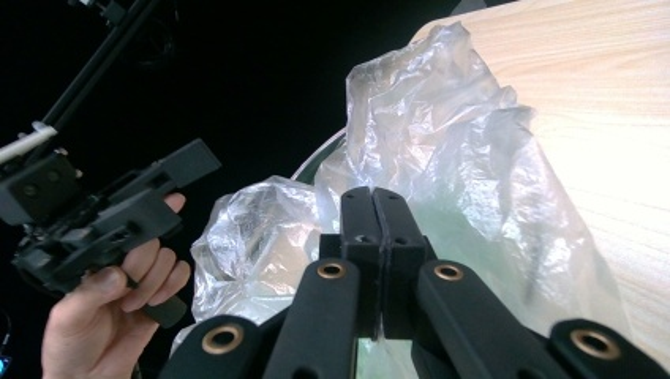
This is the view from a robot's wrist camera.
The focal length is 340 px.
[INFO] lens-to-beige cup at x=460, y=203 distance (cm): Not in this picture
[INFO] plastic bag position in the image: x=443, y=149
[INFO] point x=324, y=40 camera depth (cm): 109.7
